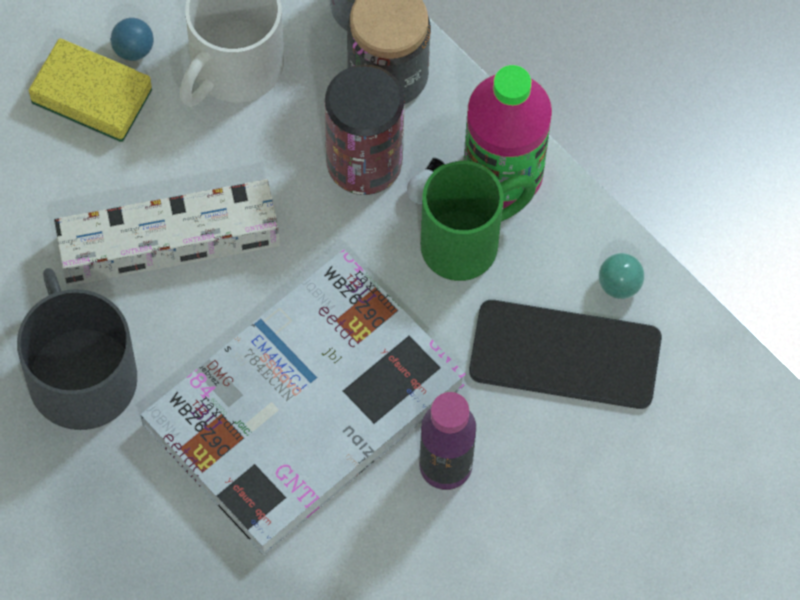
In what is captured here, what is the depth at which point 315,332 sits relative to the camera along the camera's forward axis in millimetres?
2392

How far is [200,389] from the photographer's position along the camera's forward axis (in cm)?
237.1

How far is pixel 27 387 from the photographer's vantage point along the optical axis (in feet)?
7.794

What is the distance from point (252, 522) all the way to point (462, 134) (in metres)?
0.404

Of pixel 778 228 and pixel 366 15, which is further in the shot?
pixel 778 228

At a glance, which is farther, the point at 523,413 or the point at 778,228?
the point at 778,228

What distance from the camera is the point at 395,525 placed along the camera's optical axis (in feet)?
7.722

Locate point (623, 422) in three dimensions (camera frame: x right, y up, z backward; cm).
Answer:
(18.6, -10.2, -239.2)

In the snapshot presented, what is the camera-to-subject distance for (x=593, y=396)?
94.15 inches

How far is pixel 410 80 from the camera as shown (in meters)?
2.461

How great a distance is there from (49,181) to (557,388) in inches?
18.61

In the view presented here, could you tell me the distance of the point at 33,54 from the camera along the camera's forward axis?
2.519m

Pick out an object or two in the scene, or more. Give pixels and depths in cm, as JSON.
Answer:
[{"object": "can", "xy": [364, 129], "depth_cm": 235.9}, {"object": "bottle", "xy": [509, 127], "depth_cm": 234.9}]

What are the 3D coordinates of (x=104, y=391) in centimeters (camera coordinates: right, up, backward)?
(-23.8, -7.4, -232.3)

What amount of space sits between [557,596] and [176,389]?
0.355 metres

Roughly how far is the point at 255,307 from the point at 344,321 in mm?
83

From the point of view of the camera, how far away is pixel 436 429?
2270mm
